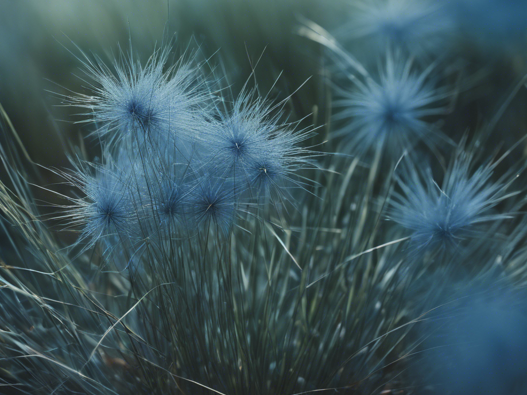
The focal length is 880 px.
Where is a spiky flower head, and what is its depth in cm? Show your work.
Location: (146, 97)
Edge pixels: (69, 99), (210, 96)
Apparent size = √((210 − 69)² + (99 − 96)²) = 141 px
Real size ≈ 6.9 cm
Depth = focal length × real size / apparent size = 880 × 6.9 / 141 = 43.1 cm
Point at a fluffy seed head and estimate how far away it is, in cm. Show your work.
Location: (447, 201)
Edge pixels: (390, 218), (508, 183)
Apparent size = √((508 − 390)² + (218 − 183)²) = 123 px
Real size ≈ 6.3 cm
Depth = focal length × real size / apparent size = 880 × 6.3 / 123 = 45.1 cm
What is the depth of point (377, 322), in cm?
48.4
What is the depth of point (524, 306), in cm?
45.0
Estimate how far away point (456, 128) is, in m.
0.65
